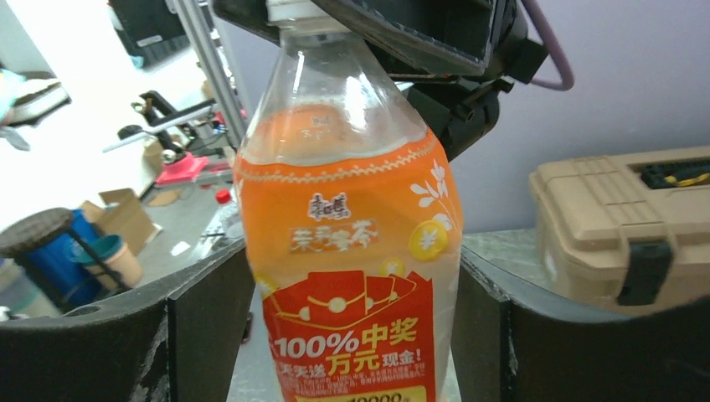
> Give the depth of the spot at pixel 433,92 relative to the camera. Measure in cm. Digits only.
25.2
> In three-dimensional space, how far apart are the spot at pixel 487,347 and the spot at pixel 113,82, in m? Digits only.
3.734
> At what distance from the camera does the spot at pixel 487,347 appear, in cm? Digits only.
9.0
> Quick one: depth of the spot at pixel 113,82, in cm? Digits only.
300.3
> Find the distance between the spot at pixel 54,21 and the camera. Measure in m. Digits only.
2.586
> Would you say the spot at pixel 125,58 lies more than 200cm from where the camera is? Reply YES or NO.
YES
